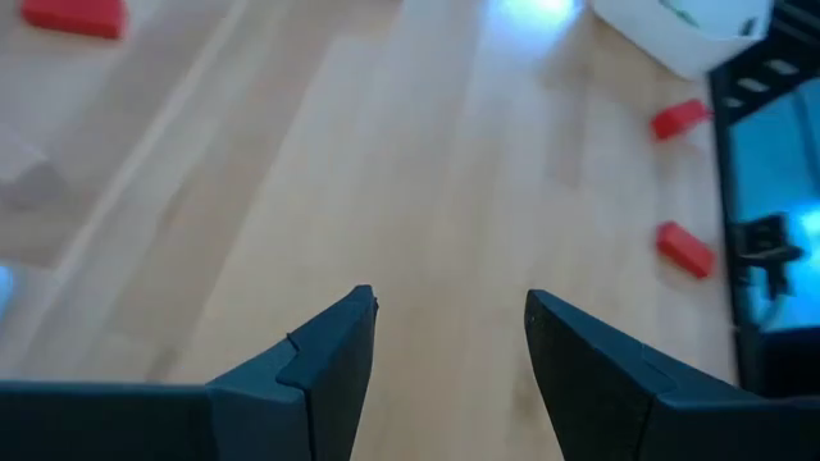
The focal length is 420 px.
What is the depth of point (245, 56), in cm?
36.4
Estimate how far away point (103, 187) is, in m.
0.289
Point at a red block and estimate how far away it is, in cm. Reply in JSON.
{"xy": [682, 247], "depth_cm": 42.1}
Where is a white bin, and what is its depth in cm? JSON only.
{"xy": [693, 49], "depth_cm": 53.2}
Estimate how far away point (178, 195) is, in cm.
30.3
